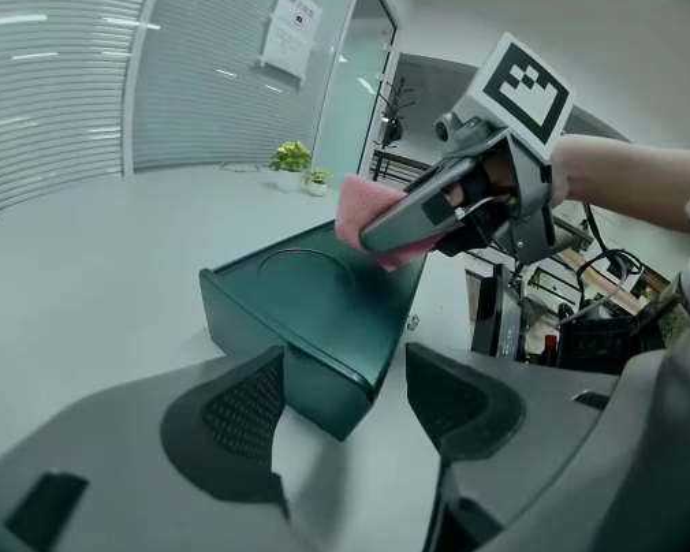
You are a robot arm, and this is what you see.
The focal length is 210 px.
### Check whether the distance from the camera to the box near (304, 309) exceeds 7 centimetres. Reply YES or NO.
YES

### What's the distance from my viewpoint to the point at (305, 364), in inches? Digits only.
4.2

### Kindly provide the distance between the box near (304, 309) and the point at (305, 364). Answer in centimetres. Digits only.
4.2

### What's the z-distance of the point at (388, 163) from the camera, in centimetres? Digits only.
206.4

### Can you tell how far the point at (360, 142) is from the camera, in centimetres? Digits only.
167.5

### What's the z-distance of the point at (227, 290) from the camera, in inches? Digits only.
4.7

